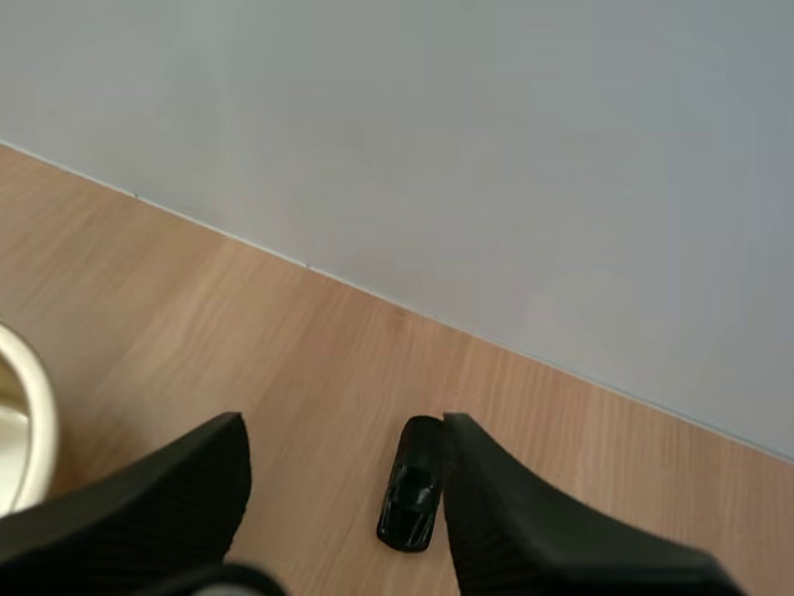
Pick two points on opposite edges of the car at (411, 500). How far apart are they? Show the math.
Physical size ≈ 6.7 cm
Endpoints: (399, 550), (432, 418)
Size in pixels = √((432 − 399)² + (550 − 418)²) = 136 px
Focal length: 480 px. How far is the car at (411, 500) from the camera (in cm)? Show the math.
Distance from the camera = focal length × physical size / size in pixels = 480 × 6.7 / 136 = 23.6 cm
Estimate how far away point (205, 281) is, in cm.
31.6
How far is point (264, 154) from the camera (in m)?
0.260
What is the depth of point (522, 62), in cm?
17.0
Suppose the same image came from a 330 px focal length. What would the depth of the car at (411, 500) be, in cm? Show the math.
Distance from the camera = focal length × physical size / size in pixels = 330 × 6.7 / 136 = 16.3 cm
